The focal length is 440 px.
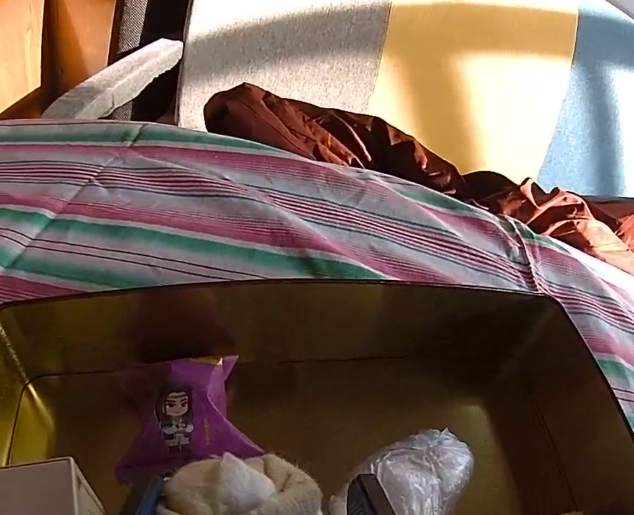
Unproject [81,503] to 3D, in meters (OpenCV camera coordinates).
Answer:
(-0.067, 0.068, 0.099)

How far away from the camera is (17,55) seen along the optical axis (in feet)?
2.789

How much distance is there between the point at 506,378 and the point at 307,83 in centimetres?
73.7

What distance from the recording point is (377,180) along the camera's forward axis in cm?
38.2

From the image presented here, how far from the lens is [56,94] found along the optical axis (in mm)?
1104

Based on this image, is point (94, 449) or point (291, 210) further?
point (291, 210)

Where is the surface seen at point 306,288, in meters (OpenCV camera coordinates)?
(-0.004, 0.013, 0.187)

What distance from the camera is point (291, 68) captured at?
2.694ft

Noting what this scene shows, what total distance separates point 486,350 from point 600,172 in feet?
2.827

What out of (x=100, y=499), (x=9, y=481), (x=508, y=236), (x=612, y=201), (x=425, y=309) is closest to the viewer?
(x=9, y=481)

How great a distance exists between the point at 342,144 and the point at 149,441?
0.395 metres

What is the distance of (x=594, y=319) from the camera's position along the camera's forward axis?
1.005ft

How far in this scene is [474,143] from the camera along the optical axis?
0.859 m

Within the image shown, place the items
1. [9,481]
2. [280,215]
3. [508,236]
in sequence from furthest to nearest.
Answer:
[508,236] → [280,215] → [9,481]

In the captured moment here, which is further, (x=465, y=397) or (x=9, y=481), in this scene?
(x=465, y=397)

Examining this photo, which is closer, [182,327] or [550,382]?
[182,327]

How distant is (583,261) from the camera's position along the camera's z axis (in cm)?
38.0

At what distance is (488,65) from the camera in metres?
0.778

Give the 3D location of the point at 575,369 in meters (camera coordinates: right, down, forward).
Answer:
(0.134, 0.048, 0.194)

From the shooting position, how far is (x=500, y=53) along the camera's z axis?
0.764 meters

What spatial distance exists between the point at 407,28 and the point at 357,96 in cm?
17.6

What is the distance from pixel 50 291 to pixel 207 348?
0.111 meters

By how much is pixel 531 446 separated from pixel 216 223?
235 mm
